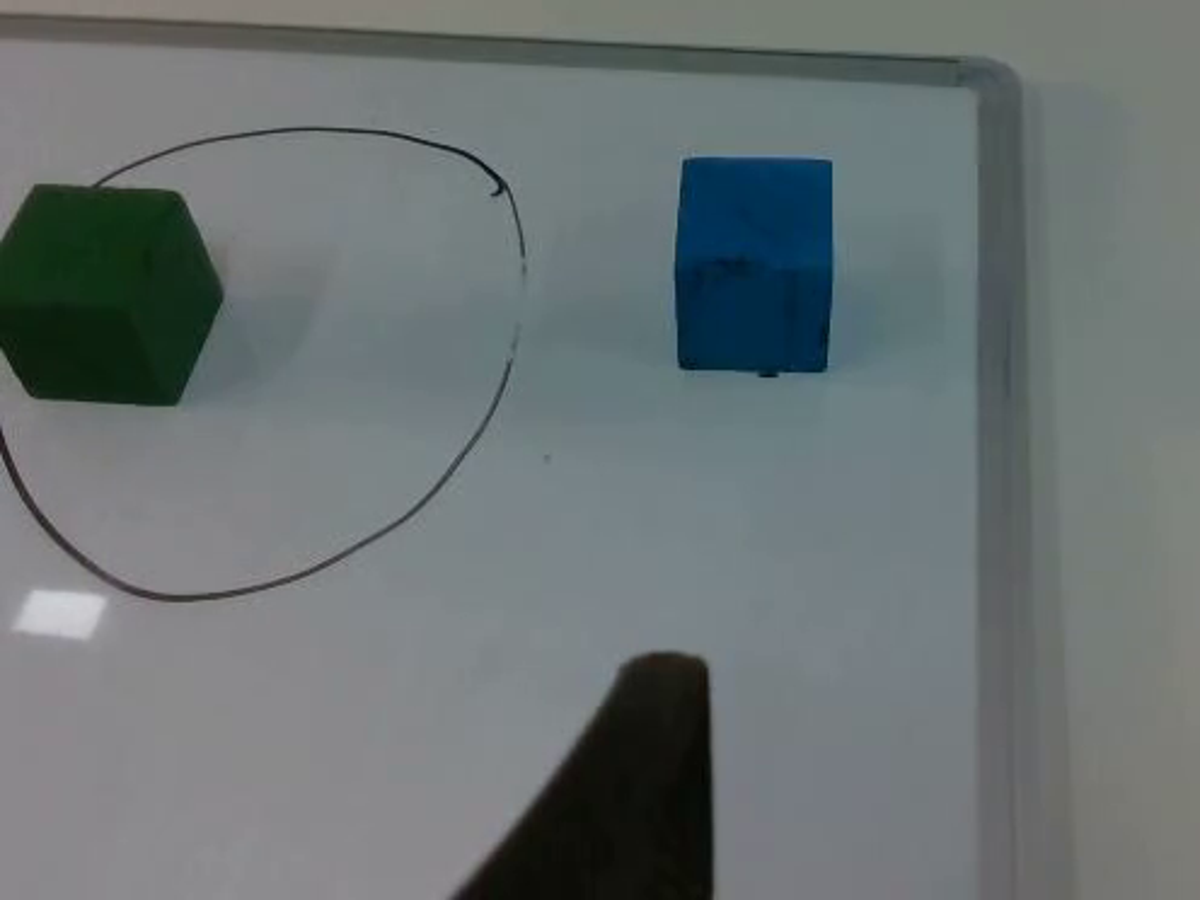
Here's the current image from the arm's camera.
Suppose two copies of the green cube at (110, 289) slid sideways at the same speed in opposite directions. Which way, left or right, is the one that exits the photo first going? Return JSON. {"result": "left"}
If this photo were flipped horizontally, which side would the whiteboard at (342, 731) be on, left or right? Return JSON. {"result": "right"}
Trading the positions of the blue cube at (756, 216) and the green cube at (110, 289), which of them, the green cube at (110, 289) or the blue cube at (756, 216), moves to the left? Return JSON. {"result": "the blue cube"}
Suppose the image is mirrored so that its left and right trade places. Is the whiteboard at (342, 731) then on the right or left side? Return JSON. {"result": "right"}
